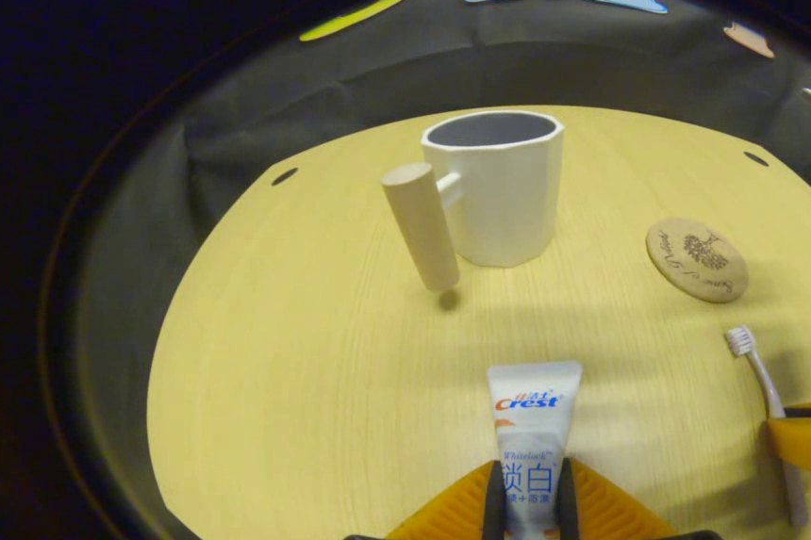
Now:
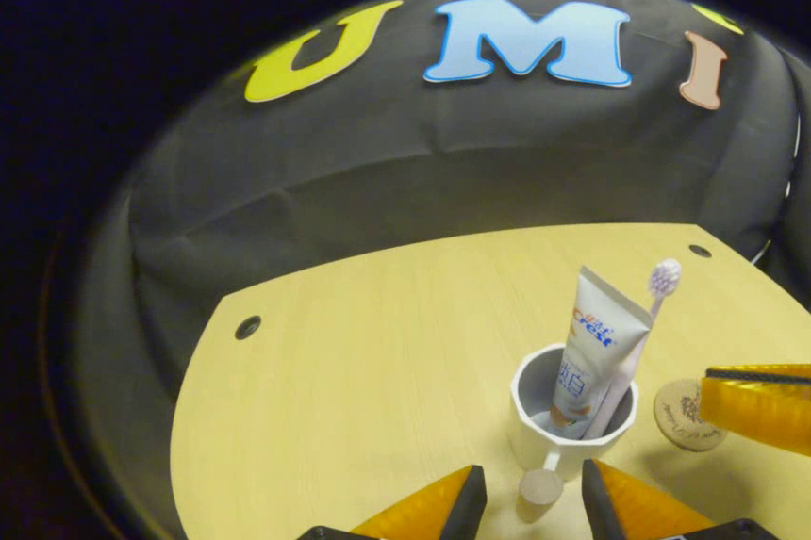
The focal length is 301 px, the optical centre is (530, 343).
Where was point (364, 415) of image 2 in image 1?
[340, 219]
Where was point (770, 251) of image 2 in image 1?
out of view
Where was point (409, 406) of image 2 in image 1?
[378, 210]
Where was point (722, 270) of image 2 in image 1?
[775, 181]
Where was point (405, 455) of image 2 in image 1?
[352, 243]
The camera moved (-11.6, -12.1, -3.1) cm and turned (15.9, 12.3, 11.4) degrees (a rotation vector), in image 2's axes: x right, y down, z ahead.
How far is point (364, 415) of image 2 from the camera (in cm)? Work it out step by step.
Match in image 1: (340, 219)
Lens distortion: too large to triangulate
Depth ≈ 26.6 cm
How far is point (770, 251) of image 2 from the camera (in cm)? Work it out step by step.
Match in image 1: out of view, so can't triangulate
Depth ≈ 76.9 cm
